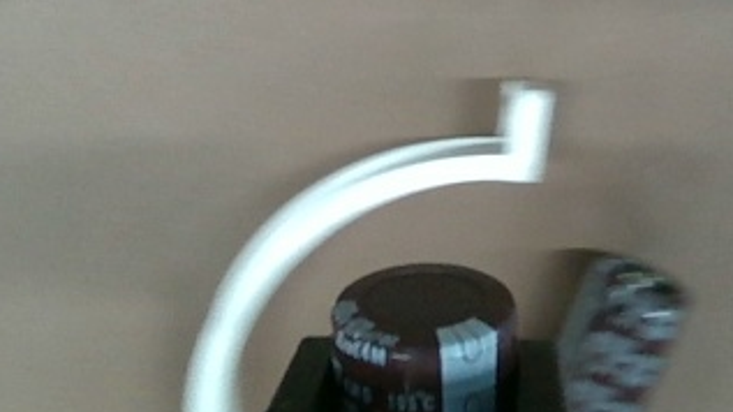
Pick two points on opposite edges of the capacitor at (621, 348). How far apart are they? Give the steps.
Actual span: about 3.1 cm
Endpoints: (565, 327), (664, 365)
Span in pixels = sqrt((664 - 565)^2 + (365 - 327)^2) = 106 px
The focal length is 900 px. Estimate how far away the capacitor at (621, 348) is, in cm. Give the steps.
Distance = focal length * actual span / span in pixels = 900 * 3.1 / 106 = 26.3 cm
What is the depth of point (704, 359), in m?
0.295
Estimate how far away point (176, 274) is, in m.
0.268
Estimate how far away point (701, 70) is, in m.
0.272
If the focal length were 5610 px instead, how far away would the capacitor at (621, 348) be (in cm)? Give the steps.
Distance = focal length * actual span / span in pixels = 5610 * 3.1 / 106 = 164.1 cm
